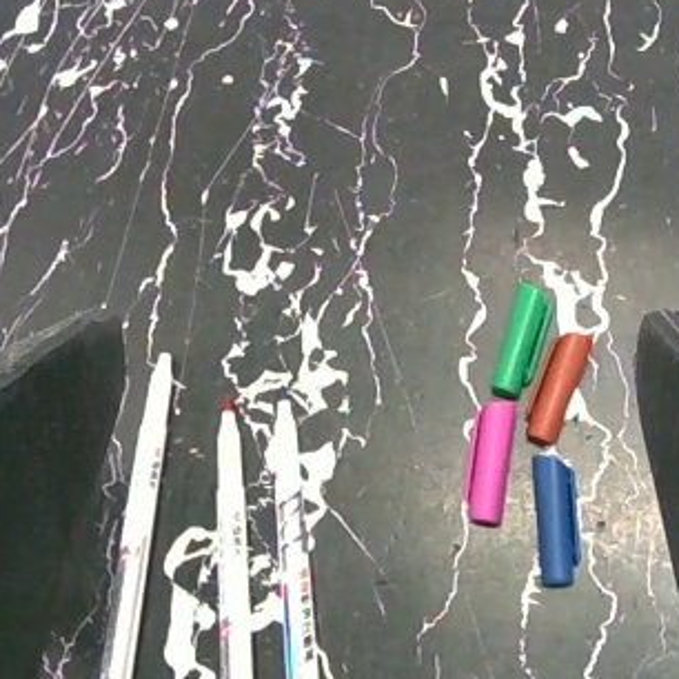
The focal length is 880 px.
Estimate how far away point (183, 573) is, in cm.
31.5
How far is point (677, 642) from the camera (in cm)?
28.2
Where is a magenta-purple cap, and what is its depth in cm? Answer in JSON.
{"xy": [495, 424], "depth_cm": 31.1}
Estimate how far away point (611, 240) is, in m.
0.34
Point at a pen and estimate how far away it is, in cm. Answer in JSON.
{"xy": [136, 551], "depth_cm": 31.3}
